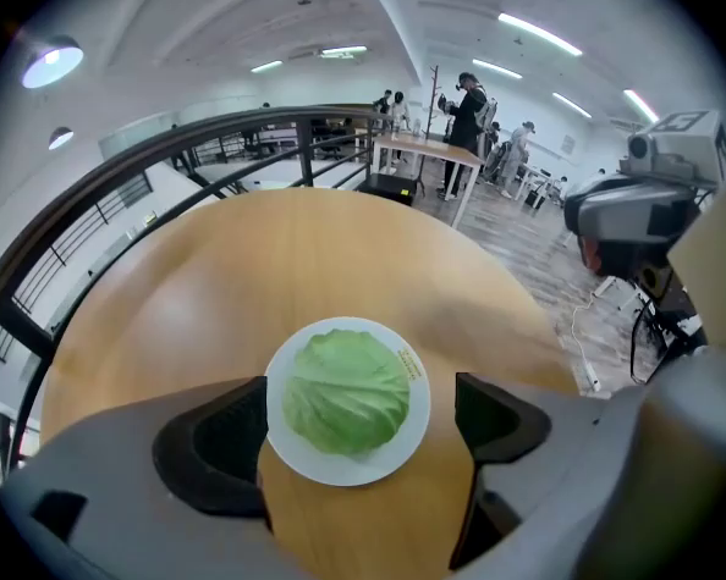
The spot at pixel (397,276) appears at a camera distance of 257 mm.
Measured from the camera, the spot at pixel (379,230) is 331 mm away.
The distance between the lens and the spot at pixel (325,194) is 425 mm.
As the crow flies, the spot at pixel (471,397) to the spot at pixel (505,308) is 213 mm.
The depth of the spot at pixel (505,308) is 234 mm.
From the camera's viewpoint, the farther of the spot at pixel (471,397) and the spot at pixel (507,187) is the spot at pixel (507,187).
